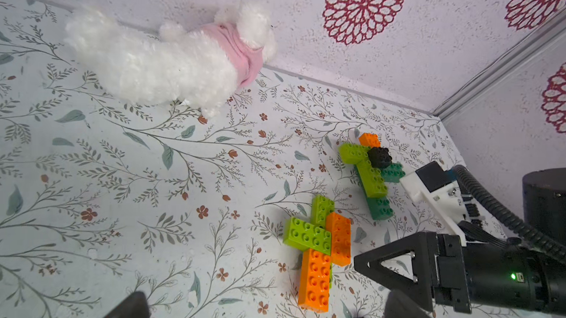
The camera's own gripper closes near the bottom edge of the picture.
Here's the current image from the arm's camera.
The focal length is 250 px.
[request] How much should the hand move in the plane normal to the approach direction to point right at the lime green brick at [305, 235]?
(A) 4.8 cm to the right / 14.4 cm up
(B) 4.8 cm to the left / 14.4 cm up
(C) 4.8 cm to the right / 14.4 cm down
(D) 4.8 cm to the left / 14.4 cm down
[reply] C
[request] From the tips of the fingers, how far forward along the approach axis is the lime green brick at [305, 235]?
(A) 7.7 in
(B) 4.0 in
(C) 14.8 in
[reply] A
